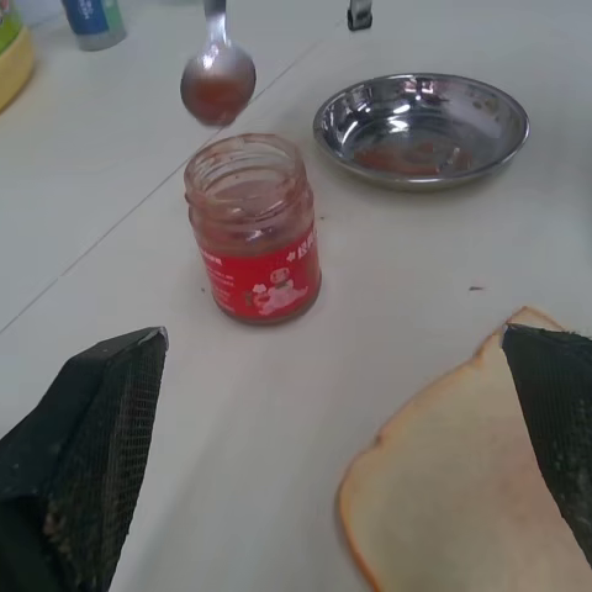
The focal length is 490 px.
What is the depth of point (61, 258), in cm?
30.5
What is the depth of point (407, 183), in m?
0.297
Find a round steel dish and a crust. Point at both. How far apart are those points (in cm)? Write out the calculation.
Round steel dish: pixel (411, 132), depth ≈ 35.6 cm
Crust: pixel (526, 315), depth ≈ 22.5 cm
Offset across the image ≈ 13.1 cm
Depth offset = 35.6 - 22.5 = 13.1 cm
Straight-line distance = sqrt(offset across the image^2 + depth offset^2) = sqrt(13.1^2 + 13.1^2) = 18.5 cm
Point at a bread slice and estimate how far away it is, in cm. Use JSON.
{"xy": [449, 511], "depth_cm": 17.0}
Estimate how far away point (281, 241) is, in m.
0.210
